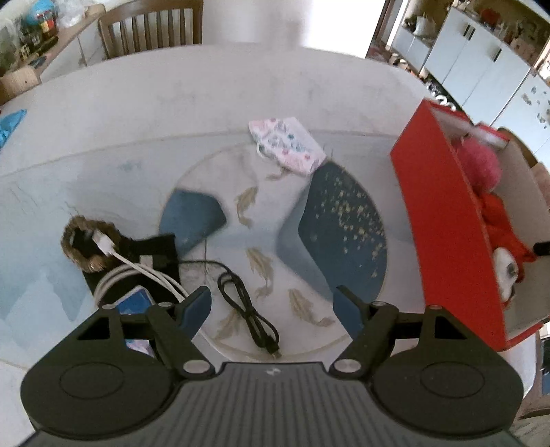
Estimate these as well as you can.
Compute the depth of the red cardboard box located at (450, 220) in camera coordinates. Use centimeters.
20.4 cm.

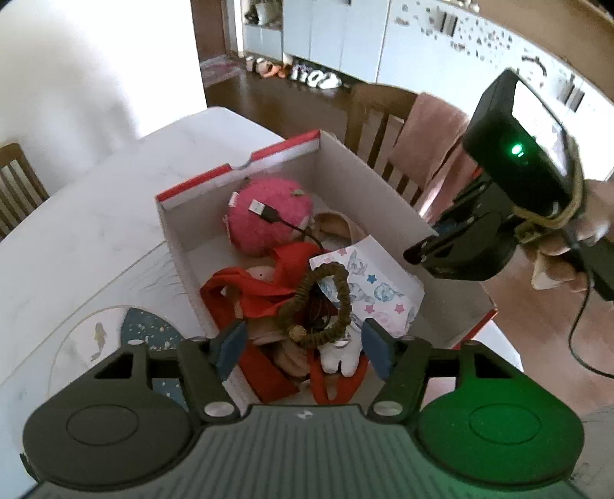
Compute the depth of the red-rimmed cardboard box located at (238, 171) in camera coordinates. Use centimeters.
30.0 cm.

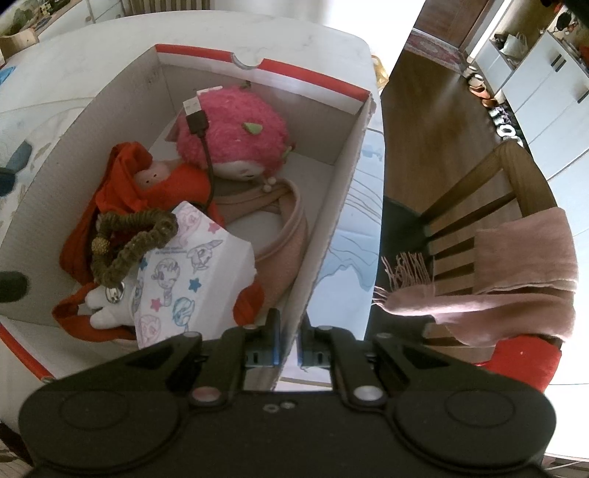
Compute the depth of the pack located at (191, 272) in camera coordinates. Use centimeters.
16.0 cm.

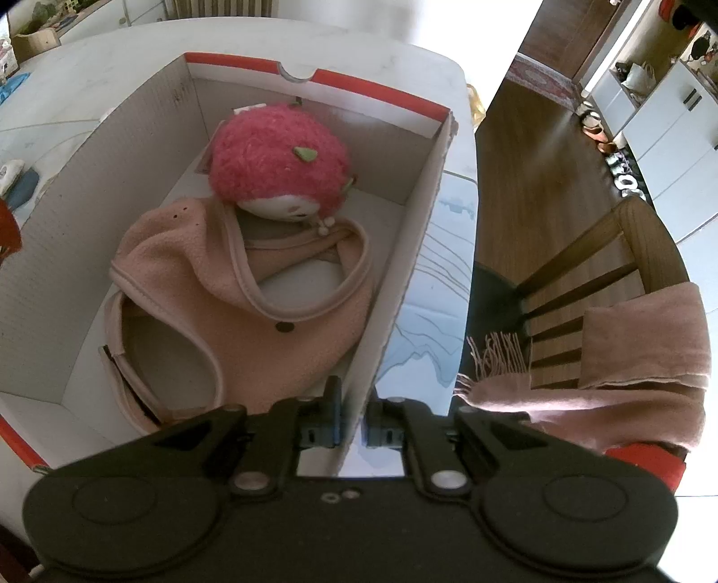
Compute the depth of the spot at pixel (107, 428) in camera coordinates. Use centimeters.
17.4 cm.

